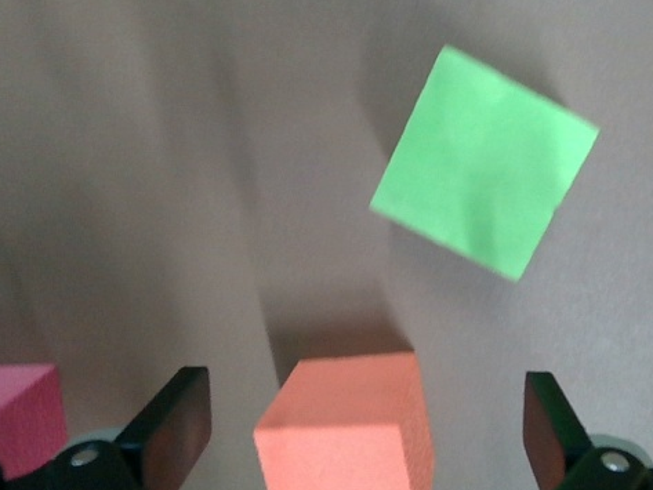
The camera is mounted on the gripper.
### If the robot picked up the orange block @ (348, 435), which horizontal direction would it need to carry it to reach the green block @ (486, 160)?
right

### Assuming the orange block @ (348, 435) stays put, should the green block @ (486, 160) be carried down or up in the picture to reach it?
down

